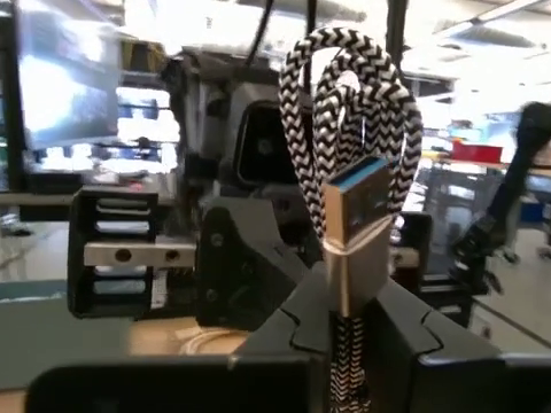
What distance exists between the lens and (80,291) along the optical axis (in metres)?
0.17

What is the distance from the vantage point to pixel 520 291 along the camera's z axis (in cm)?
295.9

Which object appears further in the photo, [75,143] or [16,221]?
[75,143]

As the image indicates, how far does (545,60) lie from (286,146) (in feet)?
19.40

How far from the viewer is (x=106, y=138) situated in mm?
1376

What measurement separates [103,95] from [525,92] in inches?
206.67

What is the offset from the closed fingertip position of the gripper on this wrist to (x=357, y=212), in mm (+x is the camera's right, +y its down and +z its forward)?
(-4, -19, -40)

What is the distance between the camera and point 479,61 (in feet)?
15.21

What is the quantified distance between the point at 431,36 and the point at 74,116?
15.422 ft

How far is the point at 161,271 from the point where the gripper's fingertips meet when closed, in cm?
10.3

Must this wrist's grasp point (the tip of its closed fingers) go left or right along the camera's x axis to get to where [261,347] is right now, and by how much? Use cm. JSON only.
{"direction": "left", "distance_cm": 2.2}

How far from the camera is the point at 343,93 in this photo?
73 mm

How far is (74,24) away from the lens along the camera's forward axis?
1.05 m

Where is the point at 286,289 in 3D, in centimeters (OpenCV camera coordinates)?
(0.4, 3.1, 13.8)

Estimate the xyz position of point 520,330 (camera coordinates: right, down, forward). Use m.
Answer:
(1.638, 0.833, 2.333)

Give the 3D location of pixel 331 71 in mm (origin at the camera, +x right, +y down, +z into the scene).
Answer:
(11, -27, 74)

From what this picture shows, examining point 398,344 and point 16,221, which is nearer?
point 398,344

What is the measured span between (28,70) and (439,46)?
4.92 meters

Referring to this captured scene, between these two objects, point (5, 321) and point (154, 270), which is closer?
point (154, 270)

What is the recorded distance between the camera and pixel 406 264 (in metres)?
0.21

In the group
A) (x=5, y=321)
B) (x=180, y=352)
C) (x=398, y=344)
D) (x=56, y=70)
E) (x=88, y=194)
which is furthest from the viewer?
(x=56, y=70)

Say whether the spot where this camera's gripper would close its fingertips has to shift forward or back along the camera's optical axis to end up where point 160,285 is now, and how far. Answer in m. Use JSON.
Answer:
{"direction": "forward", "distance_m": 0.075}

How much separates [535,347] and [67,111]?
2.69 meters

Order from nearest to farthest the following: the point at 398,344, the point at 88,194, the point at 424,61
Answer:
1. the point at 398,344
2. the point at 88,194
3. the point at 424,61

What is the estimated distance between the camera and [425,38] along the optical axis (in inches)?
180.08

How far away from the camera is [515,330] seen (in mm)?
2333

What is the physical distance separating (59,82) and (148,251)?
101.5 centimetres
